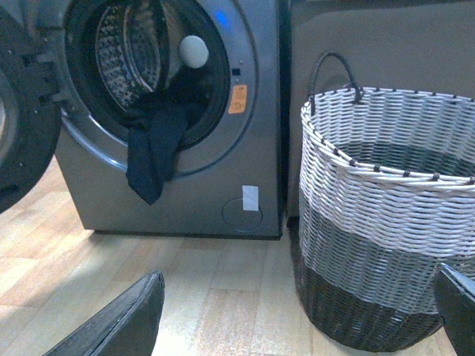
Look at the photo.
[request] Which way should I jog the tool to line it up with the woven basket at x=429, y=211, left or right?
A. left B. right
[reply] B. right
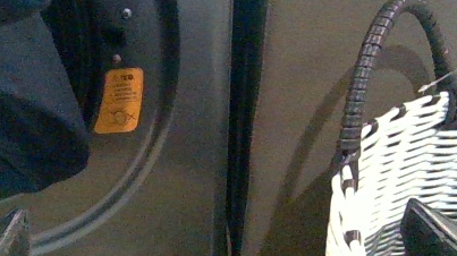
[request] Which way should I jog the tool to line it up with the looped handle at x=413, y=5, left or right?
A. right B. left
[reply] A. right
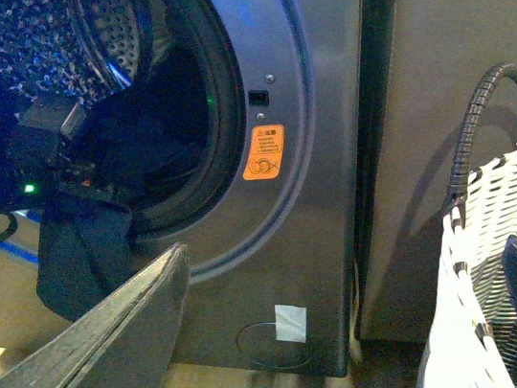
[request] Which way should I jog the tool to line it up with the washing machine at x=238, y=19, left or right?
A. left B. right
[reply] A. left
